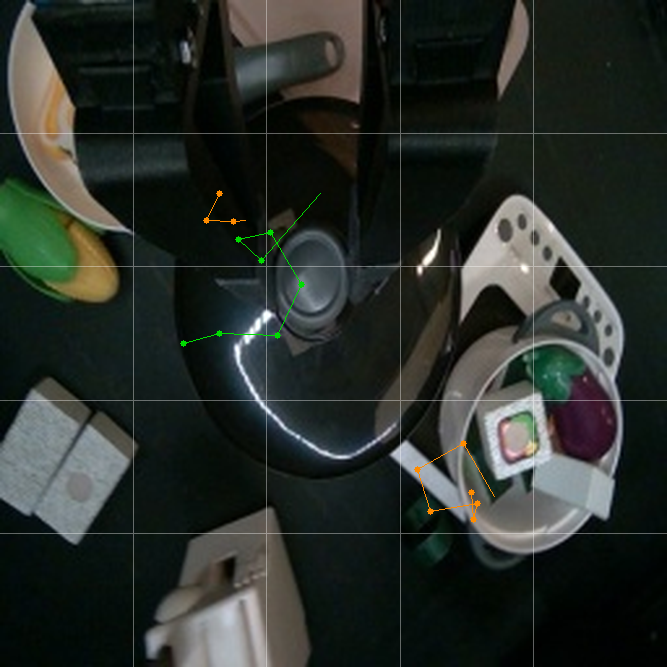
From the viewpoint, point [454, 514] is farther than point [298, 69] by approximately 11.6 centimeters.
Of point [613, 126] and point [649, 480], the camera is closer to point [613, 126].
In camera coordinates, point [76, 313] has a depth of 29.6 centimeters.
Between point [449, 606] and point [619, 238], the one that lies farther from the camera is point [449, 606].
